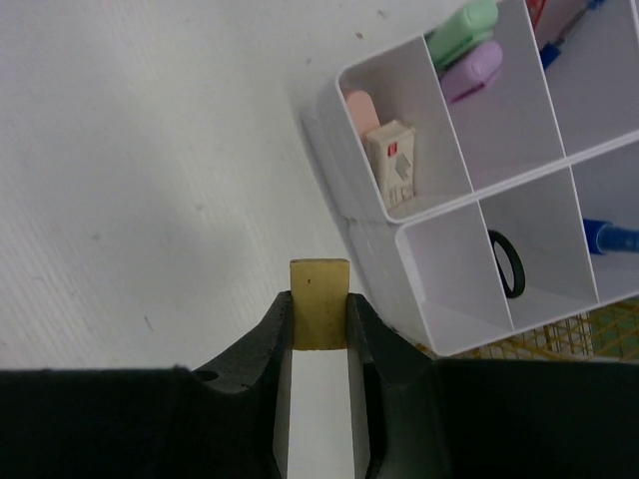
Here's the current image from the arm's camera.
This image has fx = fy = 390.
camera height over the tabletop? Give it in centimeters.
About 27.2 centimetres

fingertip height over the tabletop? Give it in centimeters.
About 13.6 centimetres

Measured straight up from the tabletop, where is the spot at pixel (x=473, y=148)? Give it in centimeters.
About 4.9 centimetres

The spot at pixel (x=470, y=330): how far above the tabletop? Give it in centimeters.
About 6.6 centimetres

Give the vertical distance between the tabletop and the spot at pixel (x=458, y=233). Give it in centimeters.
About 6.6 centimetres

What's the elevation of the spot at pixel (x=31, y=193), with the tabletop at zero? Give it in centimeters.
About 0.0 centimetres

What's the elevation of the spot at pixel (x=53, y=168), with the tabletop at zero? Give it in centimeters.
About 0.0 centimetres

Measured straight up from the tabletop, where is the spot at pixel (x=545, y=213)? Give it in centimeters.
About 9.2 centimetres

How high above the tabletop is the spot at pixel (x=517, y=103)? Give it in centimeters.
About 9.3 centimetres

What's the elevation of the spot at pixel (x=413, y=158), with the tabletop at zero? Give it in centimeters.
About 4.8 centimetres

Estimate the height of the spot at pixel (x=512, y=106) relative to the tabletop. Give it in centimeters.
About 9.0 centimetres

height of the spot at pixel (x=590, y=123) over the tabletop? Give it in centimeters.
About 10.2 centimetres

